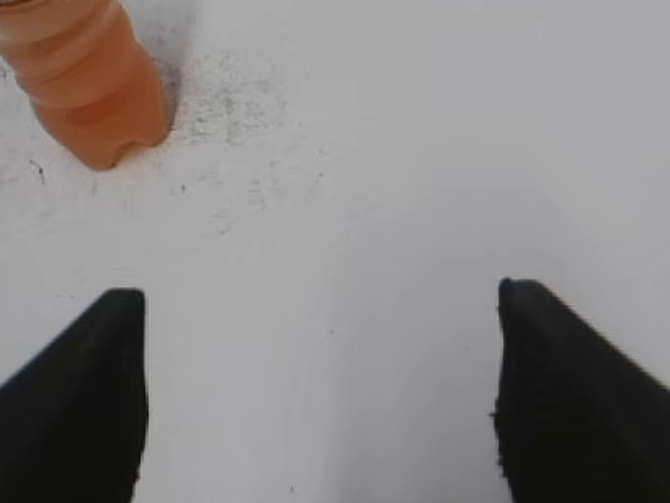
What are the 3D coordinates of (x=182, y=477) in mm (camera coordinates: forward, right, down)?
(315, -58, 86)

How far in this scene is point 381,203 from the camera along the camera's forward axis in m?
0.365

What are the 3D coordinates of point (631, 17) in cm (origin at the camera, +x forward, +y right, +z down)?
(40.3, 15.1, -12.0)

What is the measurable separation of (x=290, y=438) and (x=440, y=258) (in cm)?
9.8

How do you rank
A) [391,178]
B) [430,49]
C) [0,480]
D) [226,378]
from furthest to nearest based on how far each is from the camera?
[430,49]
[391,178]
[226,378]
[0,480]

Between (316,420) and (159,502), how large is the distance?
65mm

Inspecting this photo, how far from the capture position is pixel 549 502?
0.103m

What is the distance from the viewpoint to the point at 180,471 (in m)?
0.317

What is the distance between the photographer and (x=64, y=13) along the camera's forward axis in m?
0.302

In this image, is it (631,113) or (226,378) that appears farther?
(631,113)

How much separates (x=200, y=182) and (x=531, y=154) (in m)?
0.156

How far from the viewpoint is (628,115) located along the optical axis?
14.78 inches

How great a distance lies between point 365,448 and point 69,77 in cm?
19.2

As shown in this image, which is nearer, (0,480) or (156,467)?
(0,480)

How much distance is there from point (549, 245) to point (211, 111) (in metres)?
0.177

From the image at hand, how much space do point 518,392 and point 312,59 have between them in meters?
0.323

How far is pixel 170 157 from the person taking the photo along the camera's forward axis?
15.26 inches

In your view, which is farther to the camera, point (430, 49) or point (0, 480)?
point (430, 49)

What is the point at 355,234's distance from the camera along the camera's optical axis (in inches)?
14.10

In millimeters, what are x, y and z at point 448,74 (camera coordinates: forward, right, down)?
(396, 57, -89)

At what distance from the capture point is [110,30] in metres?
0.325

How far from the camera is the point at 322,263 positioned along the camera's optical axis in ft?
1.157

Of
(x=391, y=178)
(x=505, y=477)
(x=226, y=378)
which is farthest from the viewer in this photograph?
(x=391, y=178)
